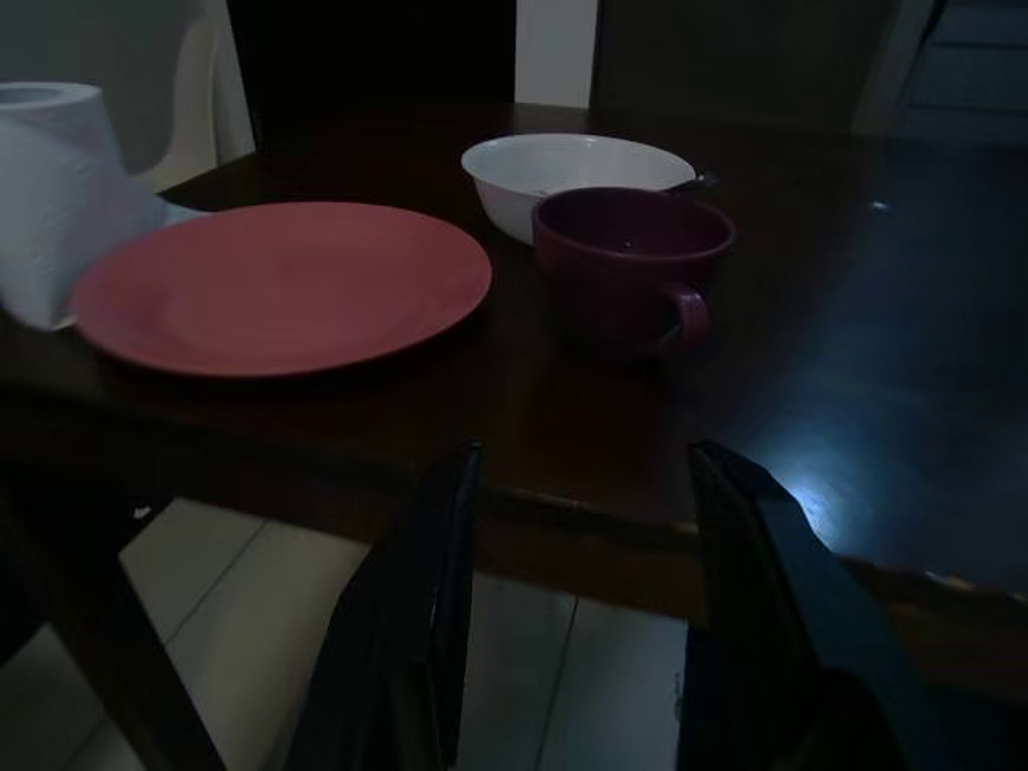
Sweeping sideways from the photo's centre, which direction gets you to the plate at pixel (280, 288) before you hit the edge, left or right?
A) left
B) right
A

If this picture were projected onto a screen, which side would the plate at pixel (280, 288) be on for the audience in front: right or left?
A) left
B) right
A

